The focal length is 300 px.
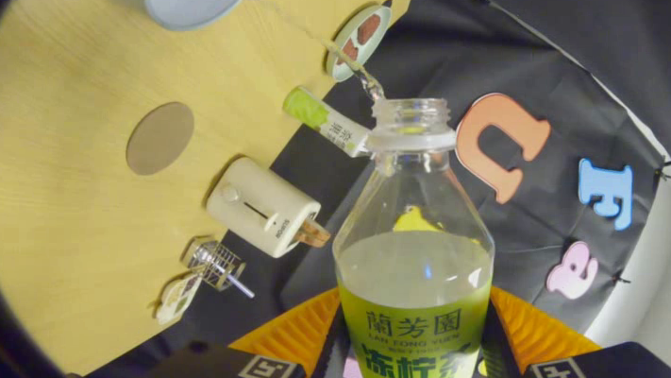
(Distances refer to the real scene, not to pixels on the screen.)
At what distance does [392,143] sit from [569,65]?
3.713ft

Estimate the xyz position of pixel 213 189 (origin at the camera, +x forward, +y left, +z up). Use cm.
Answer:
(58.9, 25.4, -0.6)

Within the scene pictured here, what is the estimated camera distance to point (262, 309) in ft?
2.73

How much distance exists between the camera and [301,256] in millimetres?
827

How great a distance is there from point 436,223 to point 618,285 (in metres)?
1.58

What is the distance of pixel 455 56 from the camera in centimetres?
76.0

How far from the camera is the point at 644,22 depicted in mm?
383

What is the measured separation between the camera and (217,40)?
290 millimetres

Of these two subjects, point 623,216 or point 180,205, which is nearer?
point 180,205

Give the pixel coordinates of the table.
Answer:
(61, 198)

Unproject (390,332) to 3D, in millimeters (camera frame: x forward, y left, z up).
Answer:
(97, -16, -59)

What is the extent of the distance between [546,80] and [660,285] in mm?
1717

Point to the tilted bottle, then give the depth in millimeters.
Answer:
[414,264], 93 millimeters

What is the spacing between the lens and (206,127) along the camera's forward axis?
422 mm

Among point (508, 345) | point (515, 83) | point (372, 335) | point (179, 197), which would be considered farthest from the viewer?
point (515, 83)

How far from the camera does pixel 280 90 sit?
21.35 inches

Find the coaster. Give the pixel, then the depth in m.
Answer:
[160, 138], 0.337 m

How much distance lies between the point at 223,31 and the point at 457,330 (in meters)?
0.37

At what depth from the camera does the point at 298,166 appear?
81.0 centimetres

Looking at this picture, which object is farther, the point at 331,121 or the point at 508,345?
the point at 331,121
